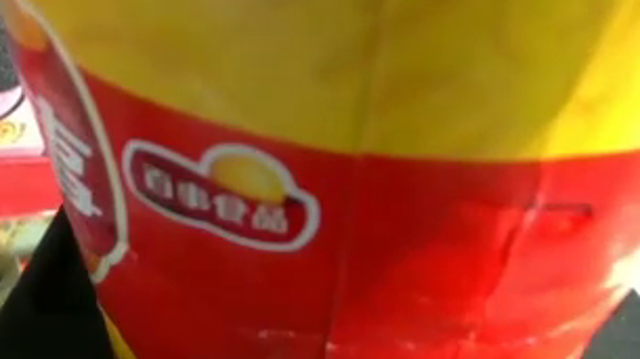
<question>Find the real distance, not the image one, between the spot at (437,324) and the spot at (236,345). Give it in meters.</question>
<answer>approx 0.019m</answer>
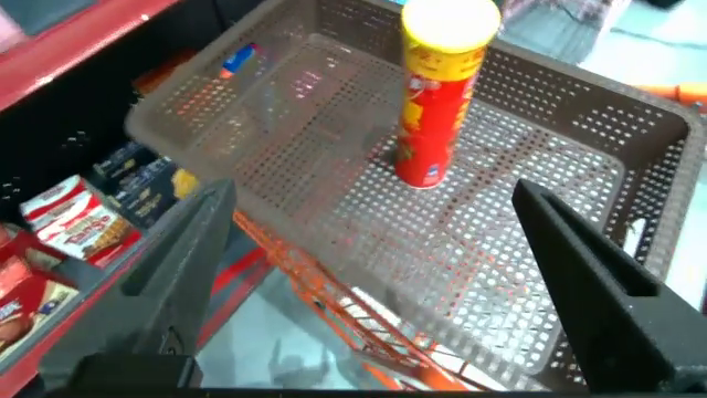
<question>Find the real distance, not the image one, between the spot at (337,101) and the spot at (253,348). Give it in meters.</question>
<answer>approx 0.846m</answer>
